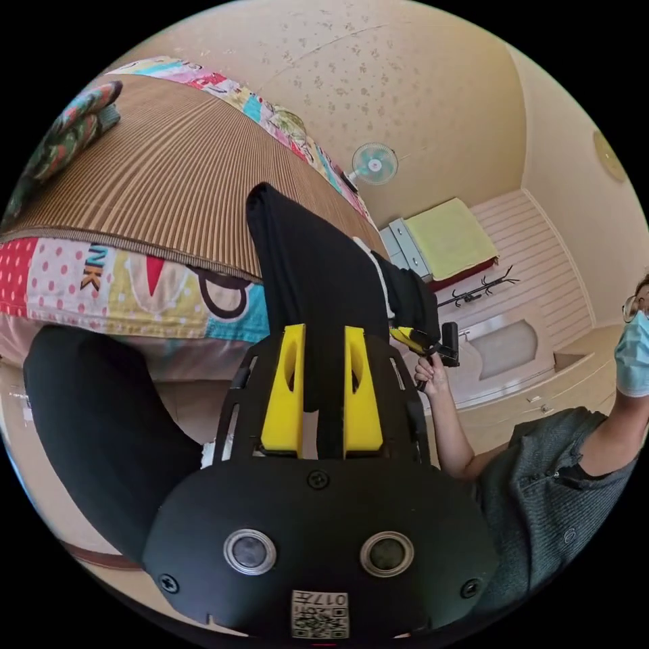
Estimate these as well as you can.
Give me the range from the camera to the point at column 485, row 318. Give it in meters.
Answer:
2.001
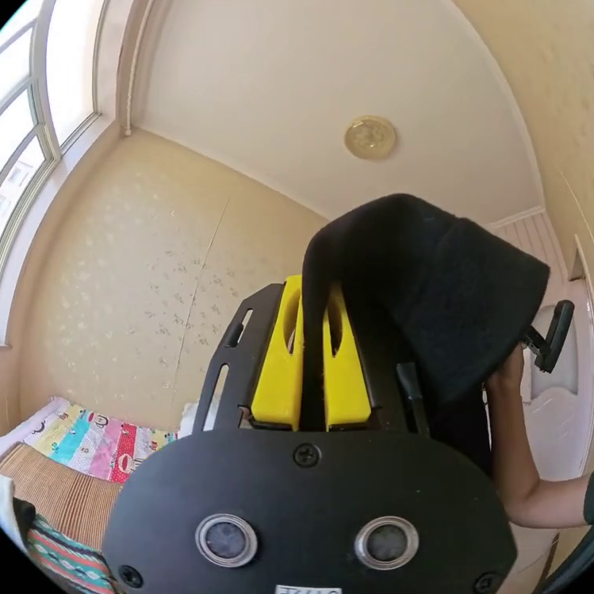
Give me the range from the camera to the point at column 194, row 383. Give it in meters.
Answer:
1.848
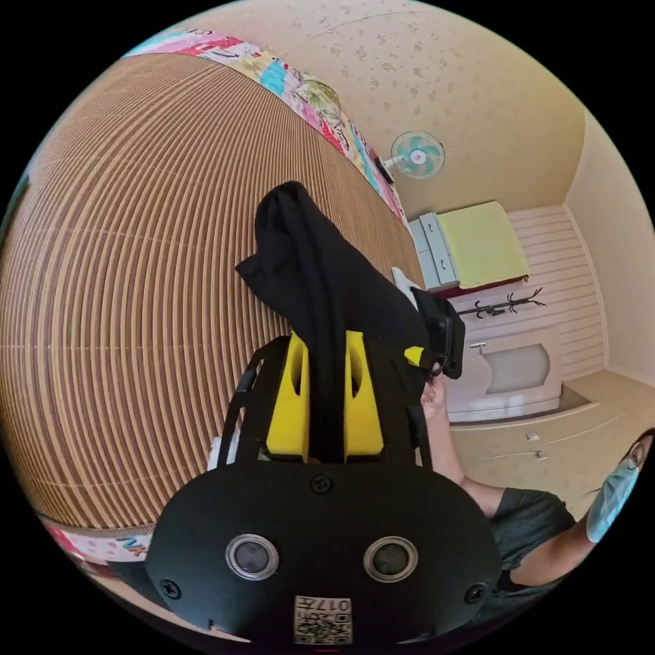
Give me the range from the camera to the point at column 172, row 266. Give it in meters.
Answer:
0.141
